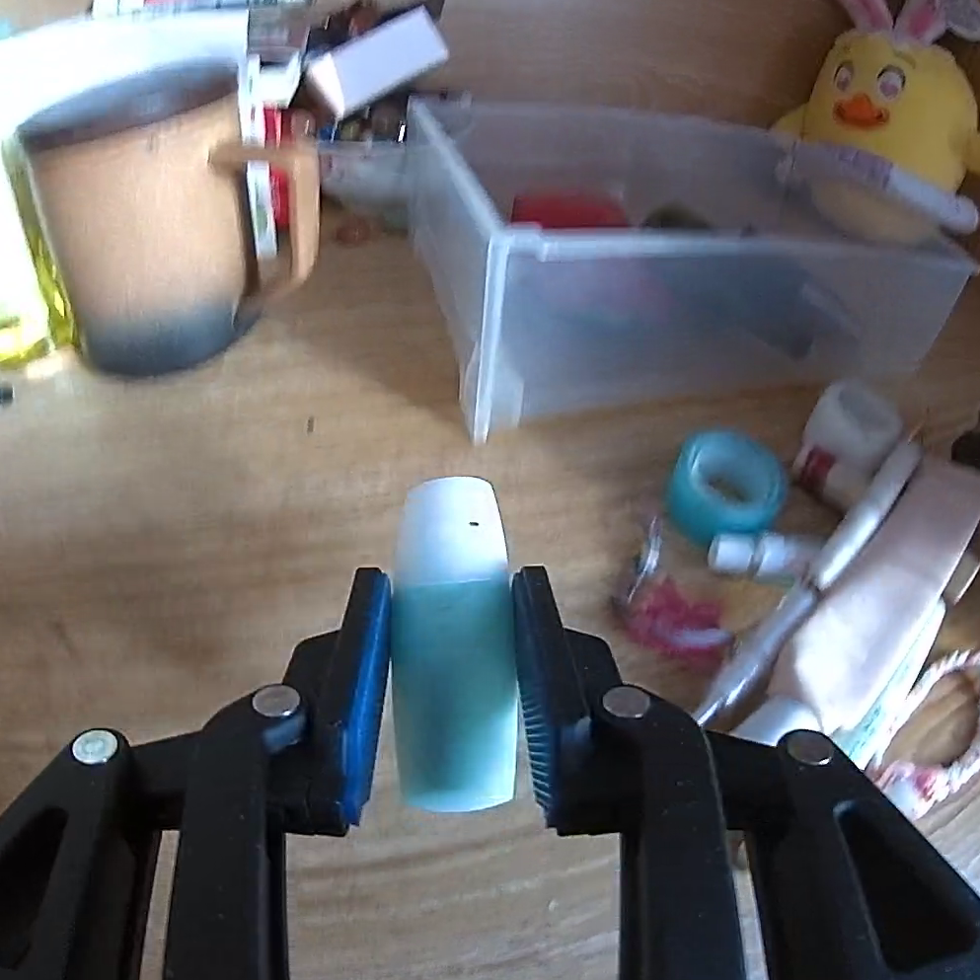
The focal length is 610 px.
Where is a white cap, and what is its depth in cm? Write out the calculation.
Pixel: (451, 529)
Edges: (399, 534), (501, 525)
Size in the image = √((501 − 399)² + (534 − 525)²) = 102 px
Physical size ≈ 2.1 cm
Depth = focal length × physical size ÷ size in the image = 610 × 2.1 ÷ 102 = 12.6 cm
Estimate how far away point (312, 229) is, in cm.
20.1
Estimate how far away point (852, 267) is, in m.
0.192
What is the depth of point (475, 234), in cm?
17.4
